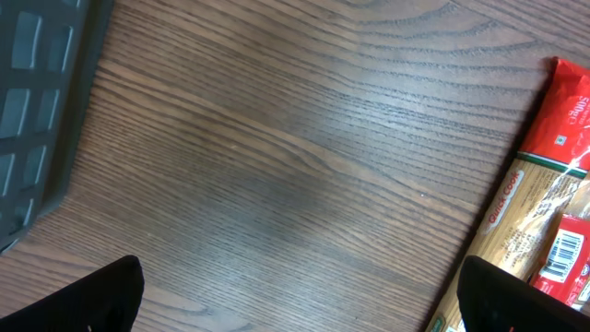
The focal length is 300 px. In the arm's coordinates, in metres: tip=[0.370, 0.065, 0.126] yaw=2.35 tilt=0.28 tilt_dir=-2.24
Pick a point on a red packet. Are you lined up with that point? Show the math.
Red packet: at (560, 279)
Spot straight below the gripper: (301, 181)
Offset right in the image: about 0.166 m
Offset up in the image: about -0.052 m
Image right, in the arm's axes = (cos(yaw), sin(yaw)) = (cos(2.35), sin(2.35)) = (-0.703, 0.711)
Image up, in the arm's axes = (-sin(yaw), cos(yaw)) = (-0.711, -0.703)
Move = offset right * image right + offset up * image up = 0.166 * (-0.703, 0.711) + (-0.052) * (-0.711, -0.703) = (-0.080, 0.155) m
Target = tip + move = (0.370, 0.065) + (-0.080, 0.155) = (0.290, 0.220) m
Distance to move = sqrt((-0.080)^2 + 0.155^2) = 0.174 m
Lined up (within 0.02 m)? 0.174 >= 0.02, so no
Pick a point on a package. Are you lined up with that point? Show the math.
Package: at (549, 167)
Spot straight below the gripper: (301, 181)
Offset right in the image: about 0.165 m
Offset up in the image: about 0.017 m
Image right, in the arm's axes = (cos(yaw), sin(yaw)) = (cos(2.35), sin(2.35)) = (-0.703, 0.711)
Image up, in the arm's axes = (-sin(yaw), cos(yaw)) = (-0.711, -0.703)
Move = offset right * image right + offset up * image up = 0.165 * (-0.703, 0.711) + 0.017 * (-0.711, -0.703) = (-0.128, 0.105) m
Target = tip + move = (0.370, 0.065) + (-0.128, 0.105) = (0.242, 0.170) m
Distance to move = sqrt((-0.128)^2 + 0.105^2) = 0.166 m
Lined up (within 0.02 m)? 0.166 >= 0.02, so no
